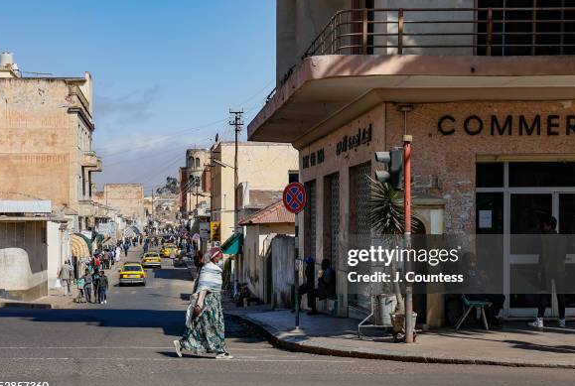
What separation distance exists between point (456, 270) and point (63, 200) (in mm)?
50533

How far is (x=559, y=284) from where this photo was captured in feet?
45.8

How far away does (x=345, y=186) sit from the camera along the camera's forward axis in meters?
18.5

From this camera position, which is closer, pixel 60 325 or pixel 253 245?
pixel 60 325

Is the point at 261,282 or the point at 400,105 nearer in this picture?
the point at 400,105

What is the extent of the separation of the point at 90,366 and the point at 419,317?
5.91 meters

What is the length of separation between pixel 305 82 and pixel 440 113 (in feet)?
8.27

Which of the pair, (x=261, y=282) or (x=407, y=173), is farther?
(x=261, y=282)

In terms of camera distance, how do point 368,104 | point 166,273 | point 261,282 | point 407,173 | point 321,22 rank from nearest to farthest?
point 407,173 → point 368,104 → point 321,22 → point 261,282 → point 166,273

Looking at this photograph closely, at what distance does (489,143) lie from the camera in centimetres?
1480

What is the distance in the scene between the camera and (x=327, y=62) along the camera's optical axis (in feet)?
44.3

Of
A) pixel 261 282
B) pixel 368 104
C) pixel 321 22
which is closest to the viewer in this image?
pixel 368 104

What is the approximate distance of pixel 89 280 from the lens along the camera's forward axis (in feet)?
129

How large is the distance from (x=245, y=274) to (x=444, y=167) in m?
29.7

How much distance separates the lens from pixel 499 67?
13.3 meters

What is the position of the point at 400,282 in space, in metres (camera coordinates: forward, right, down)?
(14.00, 1.85, 1.46)

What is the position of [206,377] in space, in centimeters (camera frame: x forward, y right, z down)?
(1012, -96, 218)

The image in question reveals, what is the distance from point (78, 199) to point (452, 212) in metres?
51.1

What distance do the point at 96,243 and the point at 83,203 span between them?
11.2 meters

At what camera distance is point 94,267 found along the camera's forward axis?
4298 cm

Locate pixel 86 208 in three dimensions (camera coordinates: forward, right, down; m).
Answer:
(63.95, -14.99, 1.19)

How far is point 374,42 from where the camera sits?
15201mm

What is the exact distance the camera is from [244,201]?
51.0m
